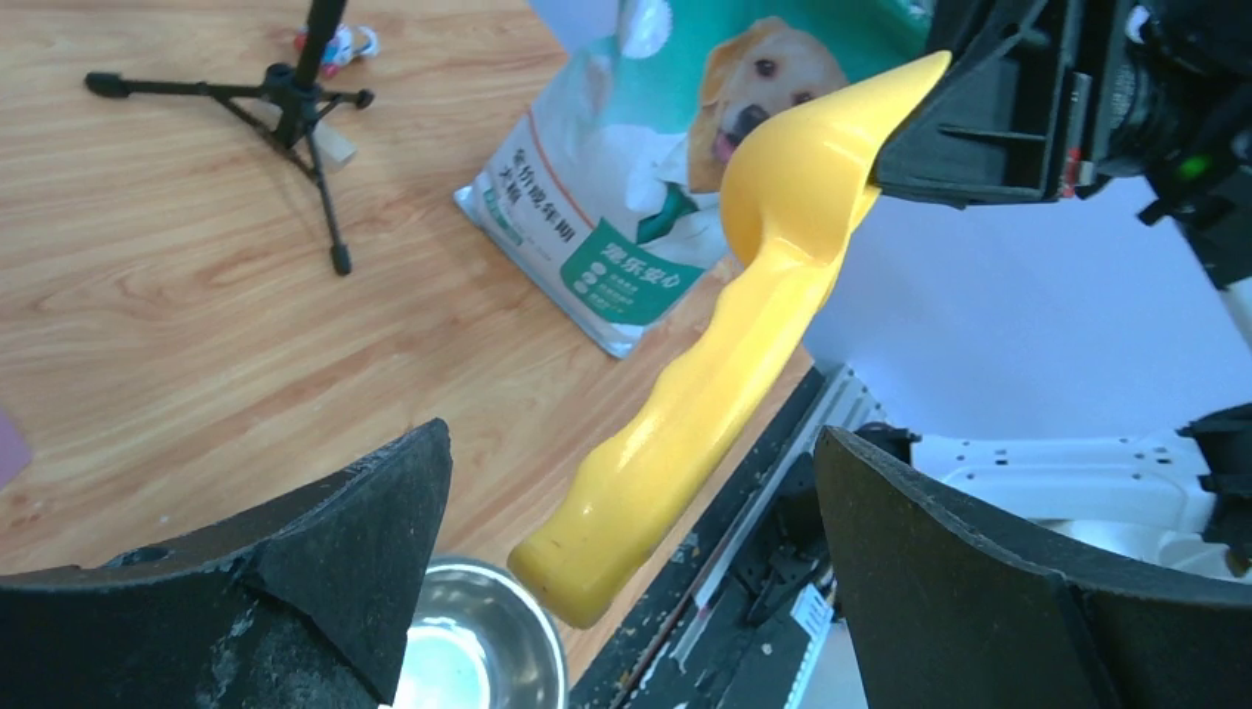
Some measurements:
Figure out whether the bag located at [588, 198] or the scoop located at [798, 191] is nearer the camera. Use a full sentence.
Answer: Of the two, the scoop located at [798, 191] and the bag located at [588, 198], the one nearest the camera is the scoop.
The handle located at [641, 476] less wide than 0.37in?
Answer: No.
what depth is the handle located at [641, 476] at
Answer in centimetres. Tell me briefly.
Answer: The handle located at [641, 476] sits 13.6cm from the camera.
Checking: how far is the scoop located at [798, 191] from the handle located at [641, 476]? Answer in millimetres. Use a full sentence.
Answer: Between the scoop located at [798, 191] and the handle located at [641, 476], the distance is 92mm.
